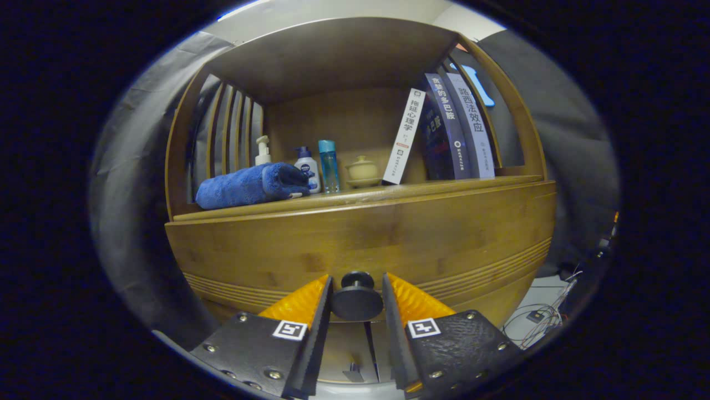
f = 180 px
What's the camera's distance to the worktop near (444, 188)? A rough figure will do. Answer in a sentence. Looking through the camera, the worktop near (444, 188) is about 15 cm away.
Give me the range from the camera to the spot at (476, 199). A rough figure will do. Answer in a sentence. From the viewpoint of this photo, the spot at (476, 199) is 14 cm away.
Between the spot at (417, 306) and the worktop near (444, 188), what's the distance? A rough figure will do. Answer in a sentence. Taking depth into account, the spot at (417, 306) and the worktop near (444, 188) are 12 cm apart.
